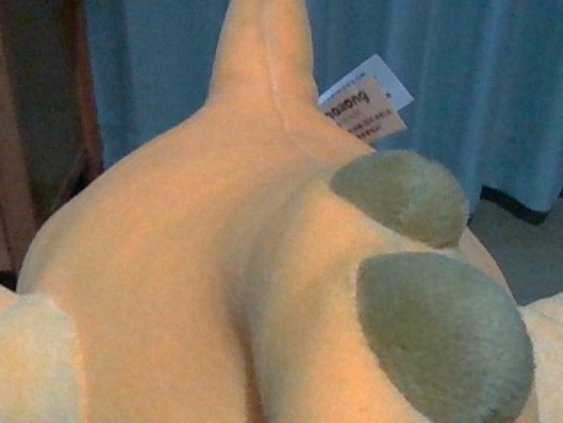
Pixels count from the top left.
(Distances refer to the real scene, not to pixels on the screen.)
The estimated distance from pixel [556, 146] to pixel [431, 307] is 46.4 inches.
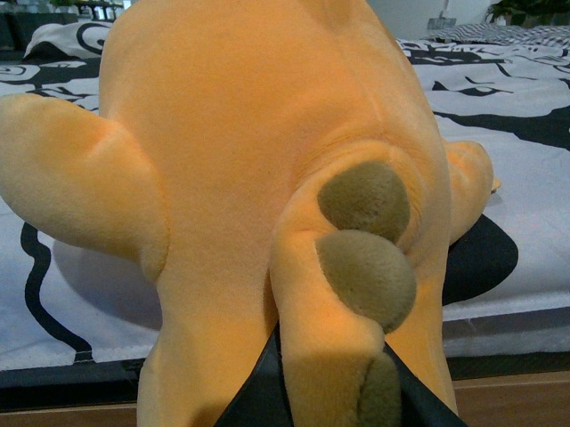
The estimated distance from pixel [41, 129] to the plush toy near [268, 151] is 2.4 inches.
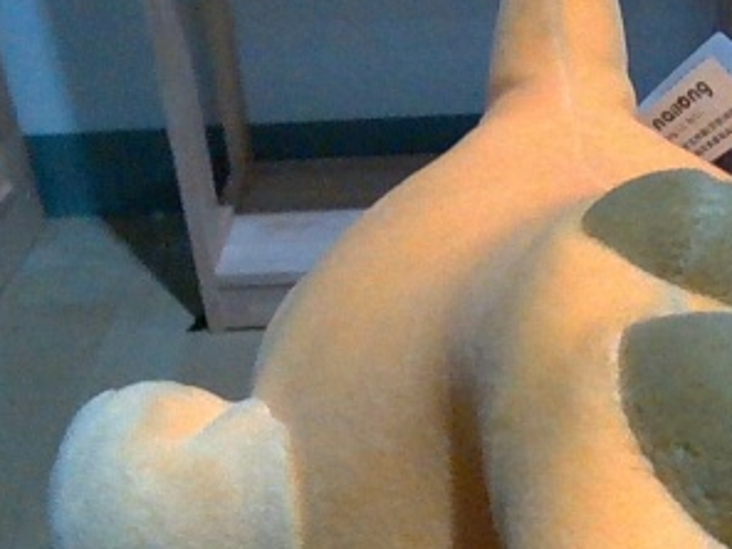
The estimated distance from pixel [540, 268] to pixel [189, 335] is 42.1 inches.
